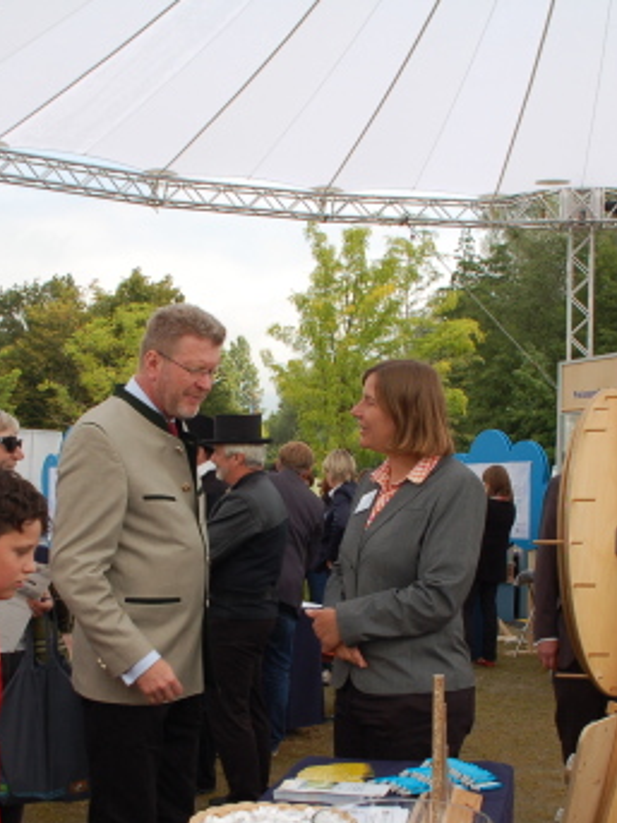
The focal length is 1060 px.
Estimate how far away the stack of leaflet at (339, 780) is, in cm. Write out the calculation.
Endpoints: (273, 788), (391, 788)
Actual size ≈ 25.2 cm
Size in pixels = 391 - 273 = 118 px
Distance = focal length * actual size / size in pixels = 1060 * 25.2 / 118 = 226.4 cm
